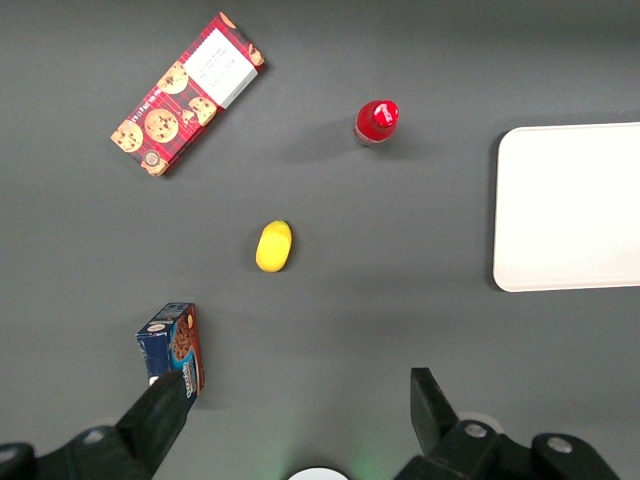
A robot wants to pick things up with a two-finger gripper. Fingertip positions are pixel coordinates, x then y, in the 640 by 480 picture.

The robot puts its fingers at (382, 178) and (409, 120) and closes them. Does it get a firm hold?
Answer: No

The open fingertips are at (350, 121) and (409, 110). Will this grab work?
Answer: Yes

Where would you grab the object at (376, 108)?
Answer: [[348, 127], [412, 112]]

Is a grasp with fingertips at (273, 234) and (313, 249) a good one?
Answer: No

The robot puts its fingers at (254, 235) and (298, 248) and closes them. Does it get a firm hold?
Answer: Yes

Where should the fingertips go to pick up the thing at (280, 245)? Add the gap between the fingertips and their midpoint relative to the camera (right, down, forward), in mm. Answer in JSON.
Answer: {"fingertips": [[255, 238], [295, 252]], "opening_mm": 67, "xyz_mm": [-75, 1, 615]}

